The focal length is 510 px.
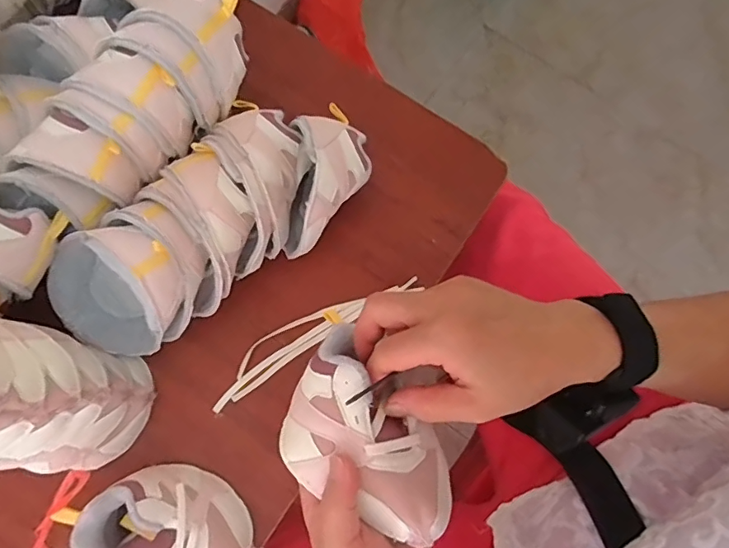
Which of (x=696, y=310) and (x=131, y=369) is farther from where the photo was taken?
(x=131, y=369)

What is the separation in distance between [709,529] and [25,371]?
1.405ft

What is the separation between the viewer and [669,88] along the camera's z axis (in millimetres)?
1217

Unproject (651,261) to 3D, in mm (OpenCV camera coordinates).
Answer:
(593, -26, 1051)

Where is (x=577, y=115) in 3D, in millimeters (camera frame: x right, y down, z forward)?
(449, -334, 1069)

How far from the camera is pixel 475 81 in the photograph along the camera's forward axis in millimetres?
1084

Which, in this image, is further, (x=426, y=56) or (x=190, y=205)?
(x=426, y=56)

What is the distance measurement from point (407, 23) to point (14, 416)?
1101 mm

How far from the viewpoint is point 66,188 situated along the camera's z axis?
41.3cm

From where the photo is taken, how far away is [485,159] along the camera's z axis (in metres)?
0.531

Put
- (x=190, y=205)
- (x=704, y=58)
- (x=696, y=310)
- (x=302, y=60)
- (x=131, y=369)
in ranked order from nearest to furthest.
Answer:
1. (x=696, y=310)
2. (x=190, y=205)
3. (x=131, y=369)
4. (x=302, y=60)
5. (x=704, y=58)

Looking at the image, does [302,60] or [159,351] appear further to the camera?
[302,60]

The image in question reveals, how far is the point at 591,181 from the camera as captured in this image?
105.6cm

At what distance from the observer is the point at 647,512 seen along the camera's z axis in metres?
0.351

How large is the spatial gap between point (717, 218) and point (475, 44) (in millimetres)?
637

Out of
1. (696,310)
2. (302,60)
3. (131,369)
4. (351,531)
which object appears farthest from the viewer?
(302,60)

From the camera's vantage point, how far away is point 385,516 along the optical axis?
0.293 m

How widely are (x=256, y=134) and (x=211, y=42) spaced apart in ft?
0.268

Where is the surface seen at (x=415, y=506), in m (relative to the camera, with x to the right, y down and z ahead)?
(0.029, 0.133, 0.291)

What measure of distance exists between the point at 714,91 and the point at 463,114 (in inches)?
24.55

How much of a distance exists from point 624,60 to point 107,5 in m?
1.132

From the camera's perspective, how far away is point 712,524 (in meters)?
0.257

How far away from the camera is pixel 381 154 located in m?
0.524
